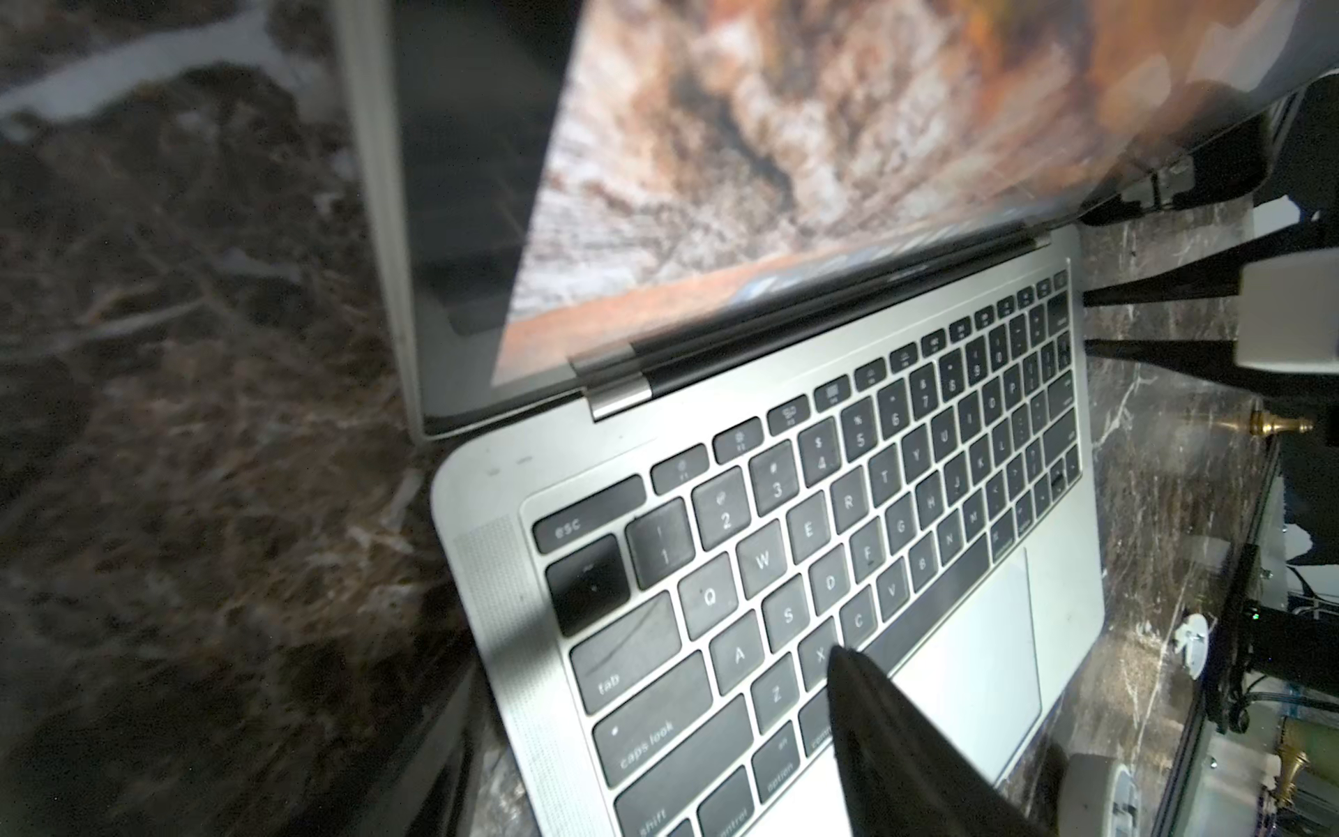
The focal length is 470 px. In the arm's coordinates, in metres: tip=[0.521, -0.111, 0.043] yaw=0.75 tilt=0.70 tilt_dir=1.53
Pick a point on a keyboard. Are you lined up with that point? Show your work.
Keyboard: at (816, 530)
Where the gripper would land if lowered vertically: (628, 643)
Error right in the image ≈ 0.062 m
Error up in the image ≈ 0.016 m
Image right, in the arm's axes = (cos(yaw), sin(yaw)) = (cos(0.75), sin(0.75)) = (0.732, 0.682)
Image up, in the arm's axes = (-sin(yaw), cos(yaw)) = (-0.682, 0.732)
Move = error right × image right + error up × image up = 0.062 × (0.732, 0.682) + 0.016 × (-0.682, 0.732) = (0.034, 0.054) m
New position = tip + move = (0.521, -0.111) + (0.034, 0.054) = (0.555, -0.057) m
Distance to move = √(0.034² + 0.054²) = 0.064 m
Lined up (within 0.02 m)? 0.064 ≥ 0.02, so no
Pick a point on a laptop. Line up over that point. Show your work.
Laptop: at (750, 396)
Where the gripper would land if lowered vertically: (628, 643)
Error right in the image ≈ 0.037 m
Error up in the image ≈ 0.053 m
Image right, in the arm's axes = (cos(yaw), sin(yaw)) = (cos(0.75), sin(0.75)) = (0.732, 0.682)
Image up, in the arm's axes = (-sin(yaw), cos(yaw)) = (-0.682, 0.732)
Move = error right × image right + error up × image up = 0.037 × (0.732, 0.682) + 0.053 × (-0.682, 0.732) = (-0.009, 0.064) m
New position = tip + move = (0.521, -0.111) + (-0.009, 0.064) = (0.512, -0.047) m
Distance to move = √((-0.009)² + 0.064²) = 0.065 m
Lined up before the move (within 0.02 m)? 0.065 ≥ 0.02, so no
